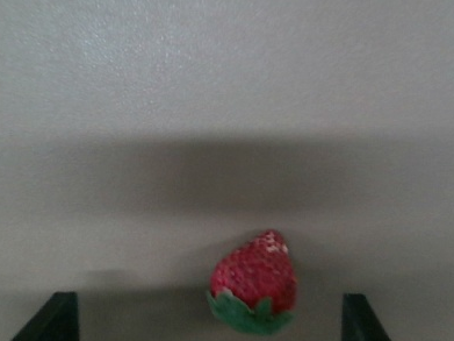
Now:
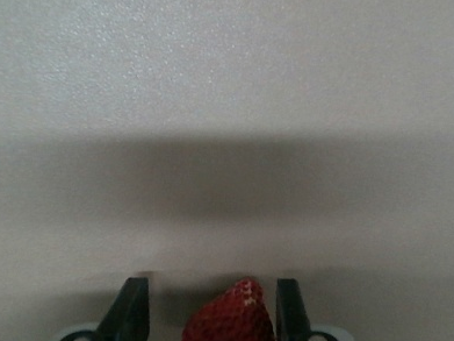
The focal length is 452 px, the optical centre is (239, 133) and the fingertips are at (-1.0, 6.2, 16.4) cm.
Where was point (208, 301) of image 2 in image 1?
[234, 250]
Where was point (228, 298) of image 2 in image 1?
[252, 246]
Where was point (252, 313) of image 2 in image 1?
[275, 259]
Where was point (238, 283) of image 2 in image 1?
[261, 234]
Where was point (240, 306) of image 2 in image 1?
[264, 253]
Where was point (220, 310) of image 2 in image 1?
[245, 256]
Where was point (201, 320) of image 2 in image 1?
[228, 266]
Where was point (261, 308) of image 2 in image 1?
[283, 256]
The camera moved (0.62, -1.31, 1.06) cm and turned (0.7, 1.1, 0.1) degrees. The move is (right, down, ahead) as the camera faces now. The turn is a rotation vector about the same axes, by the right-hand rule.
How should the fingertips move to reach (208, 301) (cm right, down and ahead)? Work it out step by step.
Match in image 1: (234, 250)
Lens distortion: small
Corrected for the turn = (234, 250) rotated by (-0.7, -1.1, -0.1) degrees = (225, 256)
Shift in y = 256 - 301 = -45 px
Pixels from centre = 256 - 133 = 123 px
Depth = (focal length · move down - pixels from centre · move ahead) / shift = (452 · (-1.31) - 123 · 1.06) / (-45) = (-592.12 - 130.38) / (-45) = -722.5 / (-45) = 16.1 cm
Right of the camera = (x - centre x) · depth / focal length = (208 - 239) · 16.1 / 452 = -1.1 cm
Down from the camera = (y - centre y) · depth / focal length = (301 - 133) · 16.1 / 452 = 6.0 cm
From the fingertips = (right, down, depth) - fingertips = (-1.1, 6.0, 16.1) - (-1.0, 6.2, 16.4) = (-0.1, -0.2, -0.3) cm
Between the fingers? yes
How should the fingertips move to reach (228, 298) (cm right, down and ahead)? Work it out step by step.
Match in image 1: (252, 246)
Lens distortion: small
Corrected for the turn = (252, 246) rotated by (-0.7, -1.1, -0.1) degrees = (244, 252)
Shift in y = 252 - 298 = -46 px
Pixels from centre = 252 - 133 = 119 px
Depth = (focal length · move down - pixels from centre · move ahead) / shift = (452 · (-1.31) - 119 · 1.06) / (-46) = (-592.12 - 126.14) / (-46) = -718.26 / (-46) = 15.6 cm
Right of the camera = (x - centre x) · depth / focal length = (228 - 239) · 15.6 / 452 = -0.4 cm
Down from the camera = (y - centre y) · depth / focal length = (298 - 133) · 15.6 / 452 = 5.7 cm
From the fingertips = (right, down, depth) - fingertips = (-0.4, 5.7, 15.6) - (-1.0, 6.2, 16.4) = (0.6, -0.5, -0.8) cm
Between the fingers? yes
